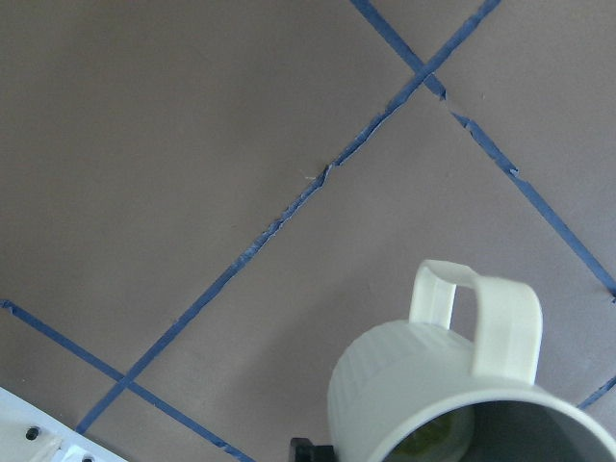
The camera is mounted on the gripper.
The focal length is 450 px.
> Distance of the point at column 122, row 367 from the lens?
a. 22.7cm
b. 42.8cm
b
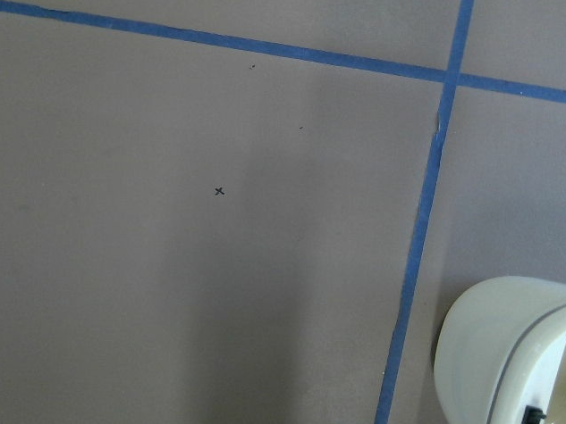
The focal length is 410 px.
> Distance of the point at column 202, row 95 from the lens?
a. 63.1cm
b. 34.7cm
b
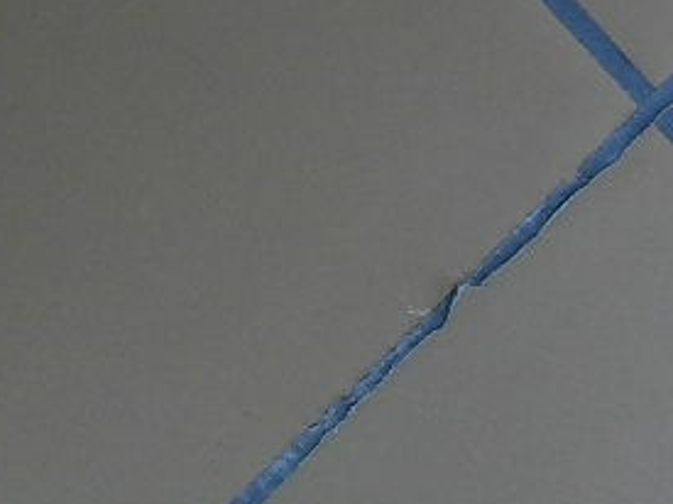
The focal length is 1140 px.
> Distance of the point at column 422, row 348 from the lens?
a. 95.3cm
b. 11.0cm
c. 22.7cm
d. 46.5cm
d
